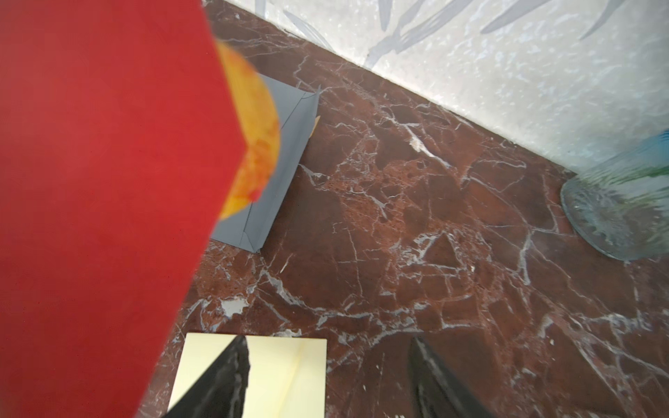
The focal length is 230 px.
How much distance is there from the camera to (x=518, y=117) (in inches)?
15.56

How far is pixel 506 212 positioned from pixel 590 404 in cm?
19.7

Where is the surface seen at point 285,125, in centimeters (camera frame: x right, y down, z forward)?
(-5.1, -9.8, 29.0)

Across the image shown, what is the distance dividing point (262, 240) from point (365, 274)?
4.15 inches

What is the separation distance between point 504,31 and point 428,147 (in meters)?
0.178

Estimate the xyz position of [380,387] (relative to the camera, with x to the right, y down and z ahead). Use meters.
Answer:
(0.045, 0.139, 0.197)

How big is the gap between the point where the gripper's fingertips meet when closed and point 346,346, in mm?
126

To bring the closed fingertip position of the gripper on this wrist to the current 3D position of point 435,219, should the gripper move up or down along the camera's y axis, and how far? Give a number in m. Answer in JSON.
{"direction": "up", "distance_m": 0.041}

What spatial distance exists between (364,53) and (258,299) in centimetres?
39.7

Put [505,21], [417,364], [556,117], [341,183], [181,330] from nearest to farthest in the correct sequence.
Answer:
[417,364], [181,330], [341,183], [505,21], [556,117]

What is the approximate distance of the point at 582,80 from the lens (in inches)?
13.16

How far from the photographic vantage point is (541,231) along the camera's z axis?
1.036 ft

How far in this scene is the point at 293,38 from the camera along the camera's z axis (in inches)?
14.59

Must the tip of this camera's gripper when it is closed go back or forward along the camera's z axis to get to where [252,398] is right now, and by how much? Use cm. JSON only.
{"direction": "forward", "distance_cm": 7.9}

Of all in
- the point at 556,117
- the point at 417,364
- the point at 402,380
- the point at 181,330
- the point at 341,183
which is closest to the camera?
the point at 417,364

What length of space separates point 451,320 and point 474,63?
1.163 feet

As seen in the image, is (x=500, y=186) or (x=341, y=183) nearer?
(x=341, y=183)

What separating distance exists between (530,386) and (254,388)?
0.846 ft

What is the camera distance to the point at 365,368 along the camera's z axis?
0.658 feet

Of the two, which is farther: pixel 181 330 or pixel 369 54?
pixel 369 54

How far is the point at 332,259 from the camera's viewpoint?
235 mm

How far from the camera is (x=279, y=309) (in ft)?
0.672

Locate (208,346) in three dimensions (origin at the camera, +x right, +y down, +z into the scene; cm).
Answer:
(-9.1, 9.8, 18.1)

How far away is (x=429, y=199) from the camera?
0.968ft

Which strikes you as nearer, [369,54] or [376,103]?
[376,103]

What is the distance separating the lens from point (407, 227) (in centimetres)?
27.0

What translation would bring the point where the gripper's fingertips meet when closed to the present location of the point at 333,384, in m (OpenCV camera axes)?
(0.005, 0.081, 0.095)
